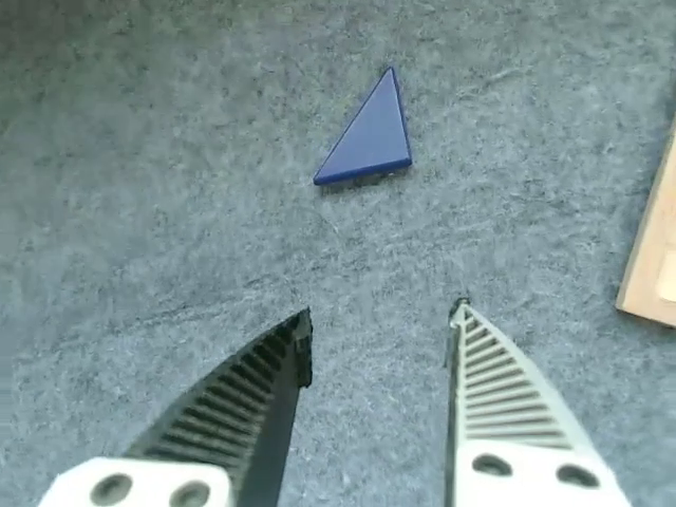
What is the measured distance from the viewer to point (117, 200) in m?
0.265

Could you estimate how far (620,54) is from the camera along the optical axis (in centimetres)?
20.8

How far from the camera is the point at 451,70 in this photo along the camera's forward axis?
0.226 meters

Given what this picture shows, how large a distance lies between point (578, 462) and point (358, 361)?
0.501ft

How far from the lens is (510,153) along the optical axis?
21.5 centimetres

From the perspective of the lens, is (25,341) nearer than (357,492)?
No

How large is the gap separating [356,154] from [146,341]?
147 mm

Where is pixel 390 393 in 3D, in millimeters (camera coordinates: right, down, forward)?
(24, 65, 219)

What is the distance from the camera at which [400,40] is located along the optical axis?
23.4cm

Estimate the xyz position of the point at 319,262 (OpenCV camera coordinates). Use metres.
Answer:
(-0.009, 0.005, 0.233)

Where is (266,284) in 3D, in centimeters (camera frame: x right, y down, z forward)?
(-3.5, 1.6, 23.9)

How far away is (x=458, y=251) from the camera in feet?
0.711

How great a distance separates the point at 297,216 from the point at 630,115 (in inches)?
6.08

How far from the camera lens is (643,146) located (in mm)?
202

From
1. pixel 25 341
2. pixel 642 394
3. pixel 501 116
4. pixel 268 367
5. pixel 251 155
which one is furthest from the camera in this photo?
pixel 25 341

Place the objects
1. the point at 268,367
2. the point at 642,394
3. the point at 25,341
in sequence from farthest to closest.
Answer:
1. the point at 25,341
2. the point at 642,394
3. the point at 268,367

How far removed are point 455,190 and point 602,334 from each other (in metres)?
0.086

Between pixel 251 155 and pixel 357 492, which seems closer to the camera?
pixel 357 492

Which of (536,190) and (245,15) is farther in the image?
(245,15)

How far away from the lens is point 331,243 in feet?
0.762

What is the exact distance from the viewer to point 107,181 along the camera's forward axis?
0.269 m

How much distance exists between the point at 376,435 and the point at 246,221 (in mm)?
122

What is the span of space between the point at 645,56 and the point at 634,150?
0.138 ft
